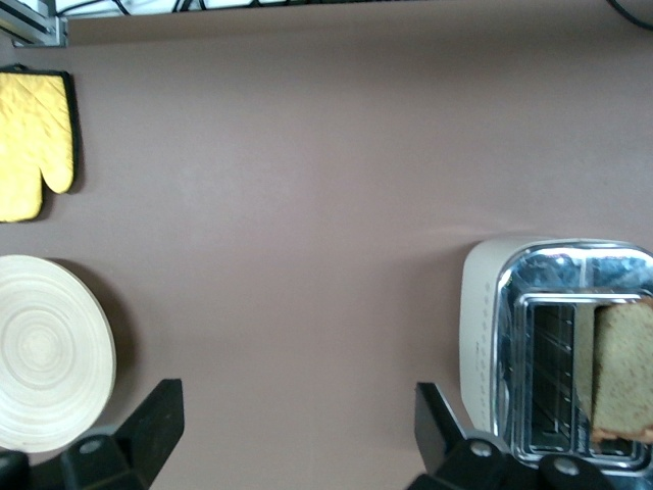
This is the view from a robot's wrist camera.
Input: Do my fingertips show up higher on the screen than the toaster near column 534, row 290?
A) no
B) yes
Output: A
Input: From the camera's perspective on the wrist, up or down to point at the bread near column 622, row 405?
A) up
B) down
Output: B
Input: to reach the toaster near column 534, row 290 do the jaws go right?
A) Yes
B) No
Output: A
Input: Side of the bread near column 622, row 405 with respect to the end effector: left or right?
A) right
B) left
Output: A
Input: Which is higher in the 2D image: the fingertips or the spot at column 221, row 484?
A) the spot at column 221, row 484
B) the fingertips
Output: B
